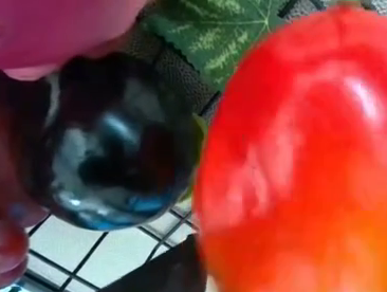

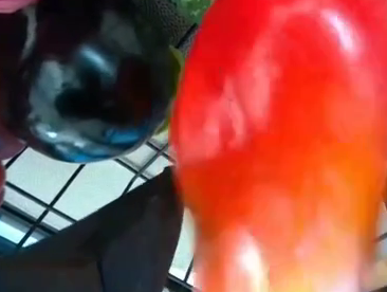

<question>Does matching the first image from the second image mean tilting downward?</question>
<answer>No.</answer>
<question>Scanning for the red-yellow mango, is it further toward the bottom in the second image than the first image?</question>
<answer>No.</answer>
